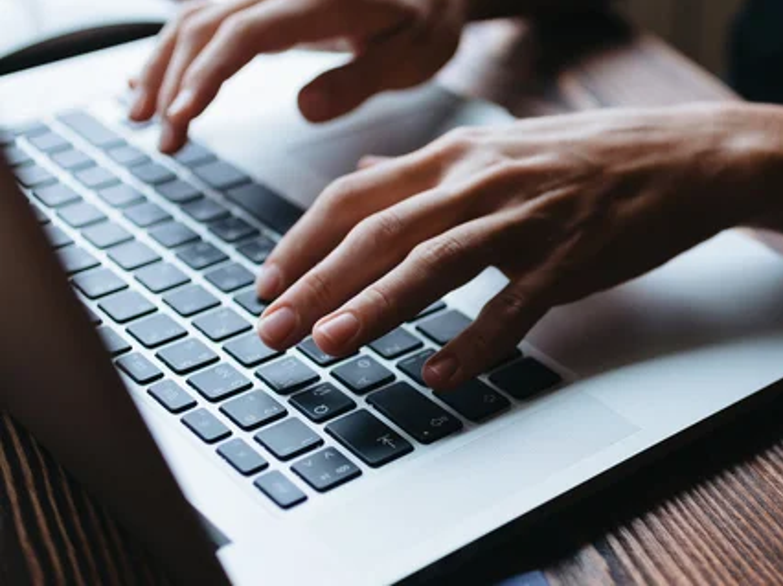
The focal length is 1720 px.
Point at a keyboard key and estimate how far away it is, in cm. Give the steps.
Pixel: (414, 412)
Edges: (372, 394), (453, 432)
Span in the image = √((453 - 372)² + (432 - 394)²) = 89 px
Actual span ≈ 2.6 cm
Depth = focal length · actual span / span in the image = 1720 · 2.6 / 89 = 50.2 cm
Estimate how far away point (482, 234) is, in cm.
54.2
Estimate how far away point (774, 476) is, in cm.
50.2
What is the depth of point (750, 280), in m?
0.578
